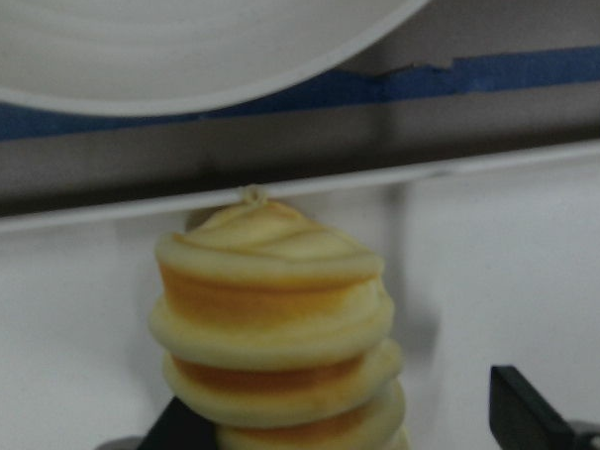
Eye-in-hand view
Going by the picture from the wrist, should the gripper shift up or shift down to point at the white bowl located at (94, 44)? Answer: Up.
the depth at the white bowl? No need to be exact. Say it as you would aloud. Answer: Four inches.
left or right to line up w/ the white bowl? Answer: Left.
